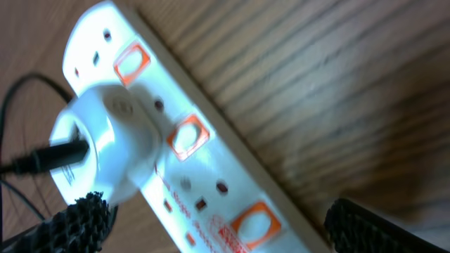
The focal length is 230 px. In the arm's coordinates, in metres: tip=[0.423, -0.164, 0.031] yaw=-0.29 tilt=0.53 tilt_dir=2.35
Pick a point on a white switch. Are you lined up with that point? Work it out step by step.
White switch: pixel (255, 225)
Spot straight below the gripper: (237, 193)
Offset right in the image ≈ 0.009 m
Offset up in the image ≈ -0.014 m
Image right, in the arm's axes = (cos(yaw), sin(yaw)) = (cos(-0.29), sin(-0.29)) = (0.958, -0.286)
Image up, in the arm's axes = (-sin(yaw), cos(yaw)) = (0.286, 0.958)
Move = offset right × image right + offset up × image up = 0.009 × (0.958, -0.286) + (-0.014) × (0.286, 0.958) = (0.005, -0.016) m
Target = tip + move = (0.423, -0.164) + (0.005, -0.016) = (0.428, -0.180) m
Distance to move = √(0.005² + (-0.016)²) = 0.017 m
Lined up (within 0.02 m)? 0.017 < 0.02, so yes
